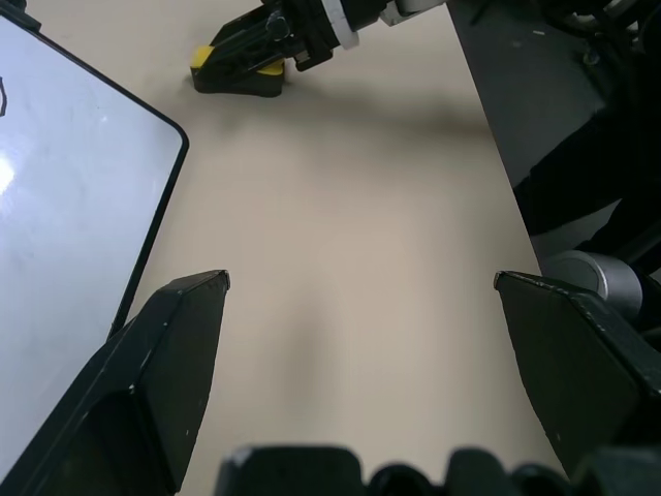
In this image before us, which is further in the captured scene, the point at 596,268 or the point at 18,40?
the point at 596,268

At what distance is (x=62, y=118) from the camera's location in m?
0.19

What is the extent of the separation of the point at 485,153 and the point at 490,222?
65mm

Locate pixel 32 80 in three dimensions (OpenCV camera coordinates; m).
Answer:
(-0.137, -0.078, 0.184)

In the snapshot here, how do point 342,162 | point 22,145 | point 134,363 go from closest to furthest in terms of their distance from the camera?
1. point 134,363
2. point 22,145
3. point 342,162

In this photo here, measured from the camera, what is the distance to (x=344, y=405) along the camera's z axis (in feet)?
0.62

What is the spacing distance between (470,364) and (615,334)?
0.491 feet

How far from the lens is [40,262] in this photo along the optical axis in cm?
16.1

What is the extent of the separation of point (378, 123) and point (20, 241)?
9.30 inches

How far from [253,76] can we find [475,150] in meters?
0.17

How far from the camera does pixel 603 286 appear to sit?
14.07 inches

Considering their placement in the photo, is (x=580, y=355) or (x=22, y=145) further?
(x=22, y=145)

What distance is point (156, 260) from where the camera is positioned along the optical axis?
221 mm

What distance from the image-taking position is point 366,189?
269 mm

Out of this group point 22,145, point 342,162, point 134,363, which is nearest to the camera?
point 134,363

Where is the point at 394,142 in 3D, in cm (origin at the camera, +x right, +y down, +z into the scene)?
(4.6, -7.9, 29.7)

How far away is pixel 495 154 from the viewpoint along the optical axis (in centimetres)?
29.7

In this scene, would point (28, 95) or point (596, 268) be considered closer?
point (28, 95)

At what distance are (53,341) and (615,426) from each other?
0.18 metres

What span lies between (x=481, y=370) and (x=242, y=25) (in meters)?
0.26

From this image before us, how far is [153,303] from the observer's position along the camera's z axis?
0.239 ft

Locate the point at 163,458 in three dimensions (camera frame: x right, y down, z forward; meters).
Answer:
(-0.026, 0.033, 0.064)

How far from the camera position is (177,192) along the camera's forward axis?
254mm
